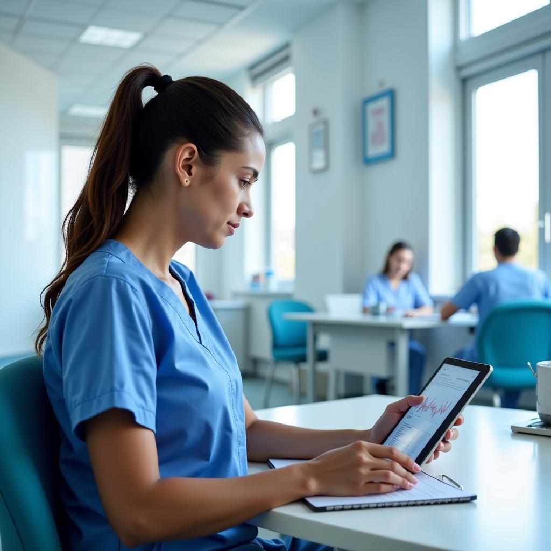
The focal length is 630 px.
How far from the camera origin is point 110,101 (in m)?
0.98

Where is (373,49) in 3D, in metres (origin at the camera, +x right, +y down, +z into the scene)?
(0.77, -1.77, 4.92)

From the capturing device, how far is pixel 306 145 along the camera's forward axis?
5.53m

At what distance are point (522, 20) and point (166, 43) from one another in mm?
3125

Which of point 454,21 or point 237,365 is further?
point 454,21

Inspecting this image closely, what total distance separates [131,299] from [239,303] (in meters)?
5.78

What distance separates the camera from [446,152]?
4.44 metres

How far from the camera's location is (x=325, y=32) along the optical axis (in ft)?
16.9

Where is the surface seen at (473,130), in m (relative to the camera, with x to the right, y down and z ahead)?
(1.40, -1.03, 4.45)

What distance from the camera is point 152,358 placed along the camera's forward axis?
766mm

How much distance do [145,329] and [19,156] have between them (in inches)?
240

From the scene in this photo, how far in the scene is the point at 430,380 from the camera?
978 mm

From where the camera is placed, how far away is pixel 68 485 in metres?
0.83

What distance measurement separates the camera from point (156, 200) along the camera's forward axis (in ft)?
3.02

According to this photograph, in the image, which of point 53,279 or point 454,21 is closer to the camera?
point 53,279

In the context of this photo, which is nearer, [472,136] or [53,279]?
[53,279]

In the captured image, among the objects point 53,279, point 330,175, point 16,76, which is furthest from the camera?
point 16,76

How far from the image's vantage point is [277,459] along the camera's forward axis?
3.29 feet

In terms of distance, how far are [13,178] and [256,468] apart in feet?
19.5

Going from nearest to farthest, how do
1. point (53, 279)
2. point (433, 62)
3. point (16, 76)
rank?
point (53, 279)
point (433, 62)
point (16, 76)

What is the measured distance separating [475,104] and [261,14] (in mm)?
1937

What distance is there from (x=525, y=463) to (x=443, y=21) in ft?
13.4

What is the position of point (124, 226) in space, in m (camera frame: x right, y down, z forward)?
(-0.22, -0.07, 0.94)
